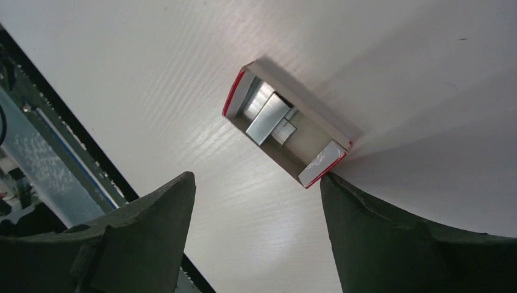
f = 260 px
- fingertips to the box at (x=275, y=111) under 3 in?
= Yes
